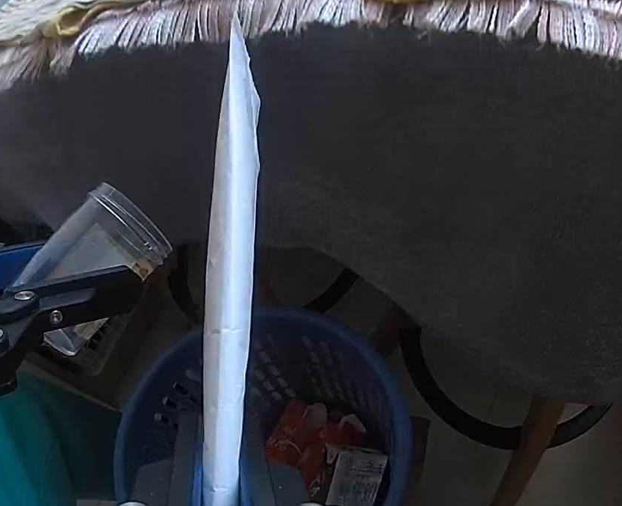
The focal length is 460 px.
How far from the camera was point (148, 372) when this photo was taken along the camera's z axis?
1.293ft

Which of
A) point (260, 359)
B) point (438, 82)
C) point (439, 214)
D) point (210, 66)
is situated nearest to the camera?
point (438, 82)

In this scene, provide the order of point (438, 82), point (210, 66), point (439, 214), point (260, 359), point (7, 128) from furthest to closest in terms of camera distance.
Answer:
1. point (260, 359)
2. point (7, 128)
3. point (439, 214)
4. point (210, 66)
5. point (438, 82)

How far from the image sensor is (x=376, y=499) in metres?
0.460

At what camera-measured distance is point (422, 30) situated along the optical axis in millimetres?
131

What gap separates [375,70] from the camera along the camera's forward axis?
0.152m

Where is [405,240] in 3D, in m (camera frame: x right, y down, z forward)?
(0.051, -0.007, 0.246)

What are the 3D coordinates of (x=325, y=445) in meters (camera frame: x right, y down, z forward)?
(0.024, 0.225, 0.513)

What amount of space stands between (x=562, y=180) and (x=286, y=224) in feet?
0.641

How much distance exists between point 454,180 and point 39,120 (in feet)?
0.812

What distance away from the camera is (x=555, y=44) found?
11.5 cm

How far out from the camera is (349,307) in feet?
2.340

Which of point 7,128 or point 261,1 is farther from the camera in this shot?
point 7,128

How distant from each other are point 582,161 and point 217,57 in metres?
0.143

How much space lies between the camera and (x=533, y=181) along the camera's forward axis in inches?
6.54

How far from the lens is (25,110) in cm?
24.6

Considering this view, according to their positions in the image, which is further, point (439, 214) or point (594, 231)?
point (439, 214)

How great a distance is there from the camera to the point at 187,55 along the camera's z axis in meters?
0.173

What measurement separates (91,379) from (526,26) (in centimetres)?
84.7

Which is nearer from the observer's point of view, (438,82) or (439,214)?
(438,82)

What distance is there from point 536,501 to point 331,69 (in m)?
0.710

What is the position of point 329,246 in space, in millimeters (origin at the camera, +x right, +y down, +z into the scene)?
(13, -4, 307)
